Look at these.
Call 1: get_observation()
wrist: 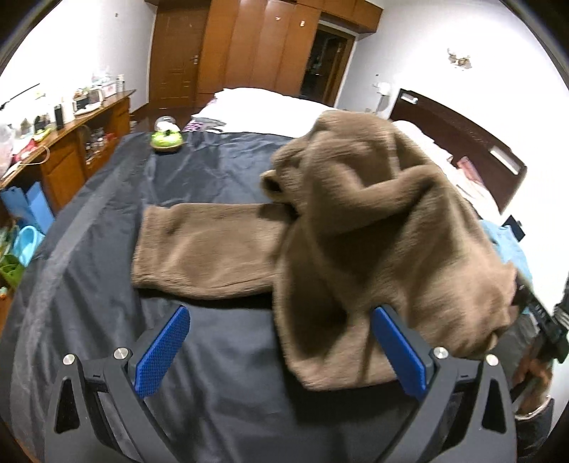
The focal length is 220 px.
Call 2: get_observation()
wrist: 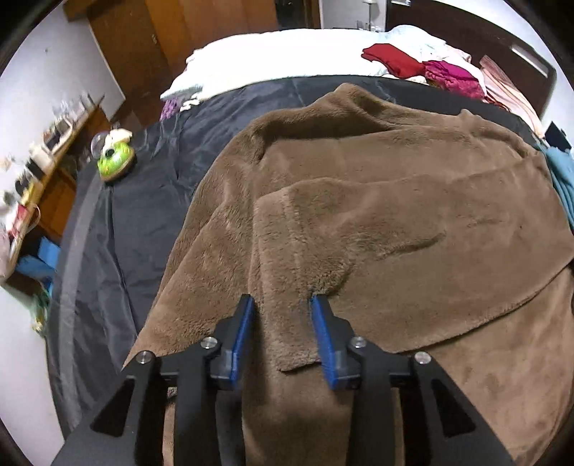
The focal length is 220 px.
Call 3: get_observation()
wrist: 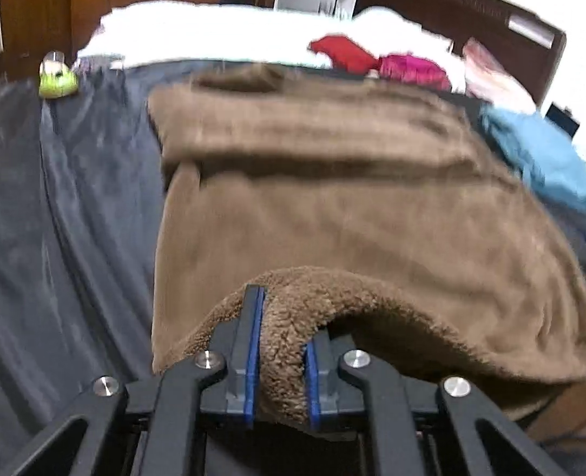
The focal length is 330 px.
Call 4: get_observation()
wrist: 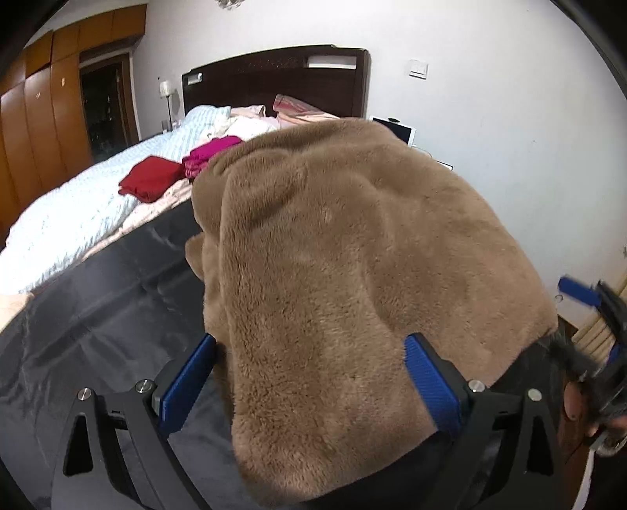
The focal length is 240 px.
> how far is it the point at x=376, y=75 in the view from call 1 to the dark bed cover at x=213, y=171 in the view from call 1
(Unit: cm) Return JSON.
{"estimate_cm": 329.7}
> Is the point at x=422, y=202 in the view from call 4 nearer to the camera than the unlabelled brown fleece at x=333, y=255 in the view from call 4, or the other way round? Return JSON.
{"estimate": "unlabelled brown fleece at x=333, y=255 in the view from call 4"}
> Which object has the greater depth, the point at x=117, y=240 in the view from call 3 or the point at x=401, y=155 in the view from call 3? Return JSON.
{"estimate": "point at x=401, y=155 in the view from call 3"}
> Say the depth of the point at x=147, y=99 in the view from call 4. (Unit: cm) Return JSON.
{"estimate_cm": 200.5}
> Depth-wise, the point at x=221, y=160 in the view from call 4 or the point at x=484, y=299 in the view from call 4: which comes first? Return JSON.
{"estimate": "point at x=484, y=299 in the view from call 4"}
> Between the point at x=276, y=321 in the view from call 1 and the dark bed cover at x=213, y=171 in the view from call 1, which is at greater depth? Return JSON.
{"estimate": "dark bed cover at x=213, y=171 in the view from call 1"}
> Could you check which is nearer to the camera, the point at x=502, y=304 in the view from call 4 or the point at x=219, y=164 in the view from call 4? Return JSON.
{"estimate": "point at x=502, y=304 in the view from call 4"}
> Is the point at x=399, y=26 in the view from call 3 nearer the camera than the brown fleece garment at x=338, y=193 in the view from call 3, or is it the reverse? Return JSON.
{"estimate": "brown fleece garment at x=338, y=193 in the view from call 3"}
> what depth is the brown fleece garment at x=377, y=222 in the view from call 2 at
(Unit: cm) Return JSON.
{"estimate_cm": 13.5}
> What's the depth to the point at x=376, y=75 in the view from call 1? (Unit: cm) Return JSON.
{"estimate_cm": 220.6}
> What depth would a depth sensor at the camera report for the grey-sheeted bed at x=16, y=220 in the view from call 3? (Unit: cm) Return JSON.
{"estimate_cm": 23.6}
